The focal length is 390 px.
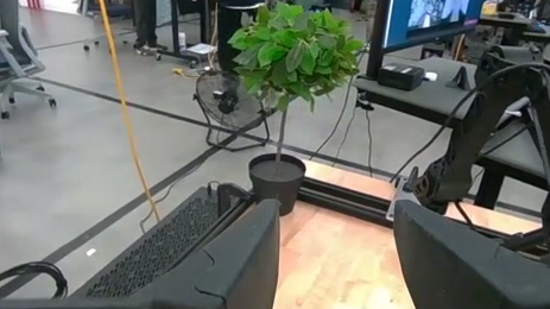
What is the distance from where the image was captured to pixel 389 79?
1.208 meters

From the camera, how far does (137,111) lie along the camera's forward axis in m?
3.582

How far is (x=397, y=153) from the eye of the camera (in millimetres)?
2962

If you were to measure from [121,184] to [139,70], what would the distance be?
8.092 feet

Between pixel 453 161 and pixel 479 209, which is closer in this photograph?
pixel 453 161

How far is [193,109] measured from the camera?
11.963ft

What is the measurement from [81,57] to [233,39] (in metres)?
5.030

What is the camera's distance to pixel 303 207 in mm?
861

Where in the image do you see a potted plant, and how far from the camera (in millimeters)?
(292,57), 594 millimeters

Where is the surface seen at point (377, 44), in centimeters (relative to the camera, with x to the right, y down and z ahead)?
(30.9, -33.2, 113.7)

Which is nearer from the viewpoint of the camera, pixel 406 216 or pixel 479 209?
pixel 406 216

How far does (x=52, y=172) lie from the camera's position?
2603 millimetres

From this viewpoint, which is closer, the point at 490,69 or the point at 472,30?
the point at 490,69

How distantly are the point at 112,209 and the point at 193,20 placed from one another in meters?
3.781

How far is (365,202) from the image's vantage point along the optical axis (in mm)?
866

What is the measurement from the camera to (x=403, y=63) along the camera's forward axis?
125.8 cm

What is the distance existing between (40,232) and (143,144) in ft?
3.552

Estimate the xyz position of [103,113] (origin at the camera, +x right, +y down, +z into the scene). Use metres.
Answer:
(-1.515, -0.367, 3.487)
